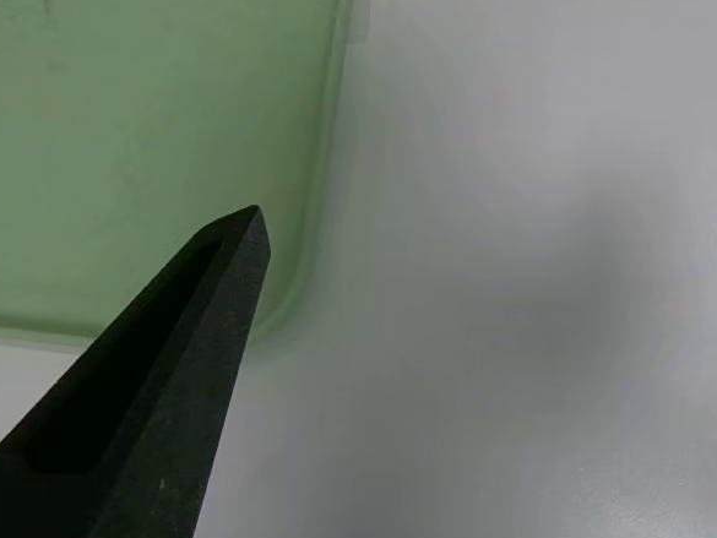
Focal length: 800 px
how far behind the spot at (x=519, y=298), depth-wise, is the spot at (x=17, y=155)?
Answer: Approx. 4.3 centimeters.
